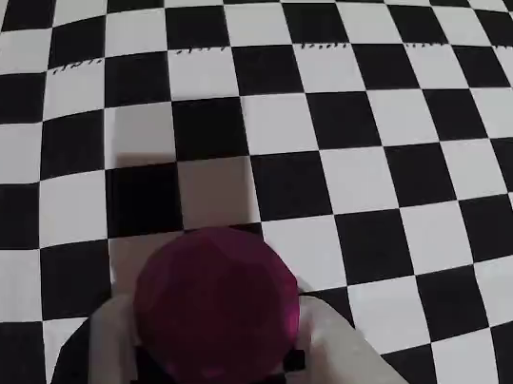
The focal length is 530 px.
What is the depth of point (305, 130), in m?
0.151
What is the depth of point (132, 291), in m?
0.130
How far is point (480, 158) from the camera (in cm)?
15.3
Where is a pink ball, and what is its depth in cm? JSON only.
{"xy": [218, 304], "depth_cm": 10.8}
